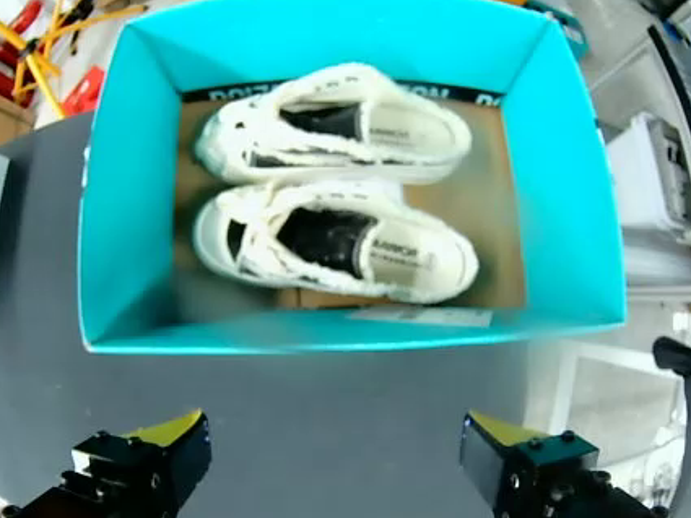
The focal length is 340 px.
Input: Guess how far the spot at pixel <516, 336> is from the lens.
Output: about 7.6 inches
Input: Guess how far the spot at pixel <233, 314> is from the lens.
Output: about 13.3 inches
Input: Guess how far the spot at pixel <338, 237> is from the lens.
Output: about 10.9 inches
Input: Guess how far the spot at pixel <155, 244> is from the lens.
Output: about 11.9 inches
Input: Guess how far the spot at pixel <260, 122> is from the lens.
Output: about 11.2 inches
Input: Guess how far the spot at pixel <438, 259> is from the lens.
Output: about 12.5 inches
